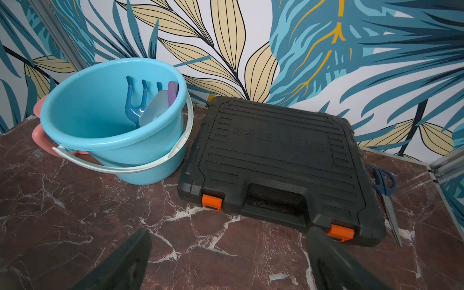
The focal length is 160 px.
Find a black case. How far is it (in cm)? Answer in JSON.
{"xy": [276, 159], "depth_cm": 33.3}
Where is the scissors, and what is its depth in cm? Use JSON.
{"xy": [384, 189], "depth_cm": 37.9}
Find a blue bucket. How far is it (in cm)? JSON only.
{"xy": [84, 120], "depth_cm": 30.9}
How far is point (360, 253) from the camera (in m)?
0.31
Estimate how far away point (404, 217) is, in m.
0.35
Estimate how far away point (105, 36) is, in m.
0.50
